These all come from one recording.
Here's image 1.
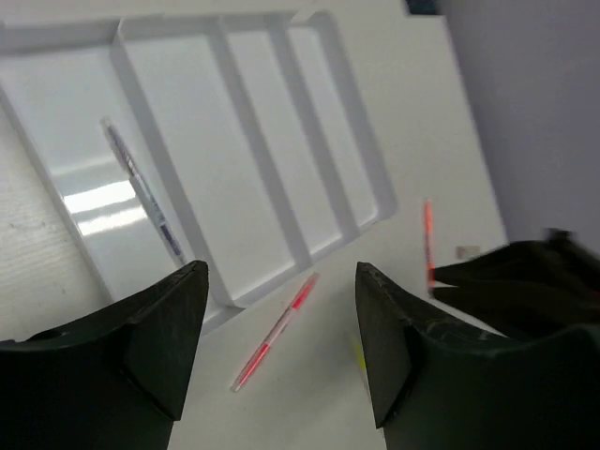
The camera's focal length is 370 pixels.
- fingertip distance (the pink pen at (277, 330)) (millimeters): 260
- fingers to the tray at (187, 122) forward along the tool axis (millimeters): 221
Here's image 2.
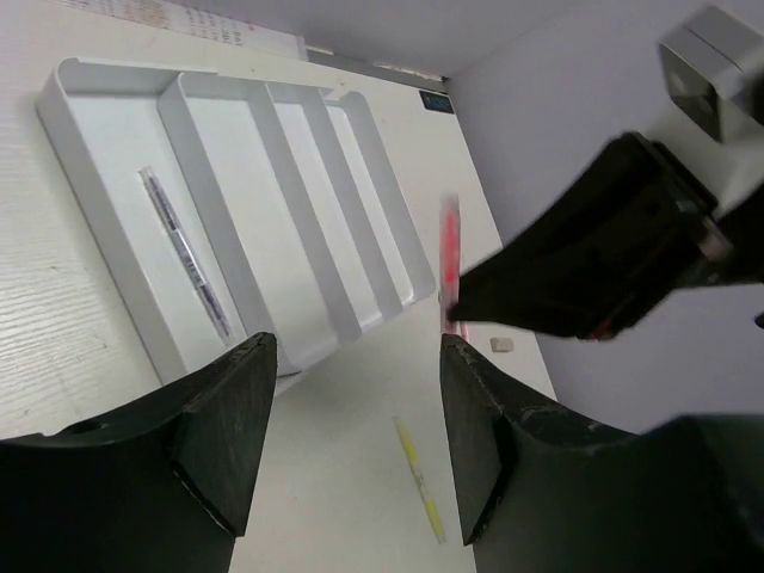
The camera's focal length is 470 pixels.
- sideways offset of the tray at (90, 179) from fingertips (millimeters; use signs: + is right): -185
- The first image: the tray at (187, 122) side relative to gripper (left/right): left
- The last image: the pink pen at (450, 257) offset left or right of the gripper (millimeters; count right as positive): 44
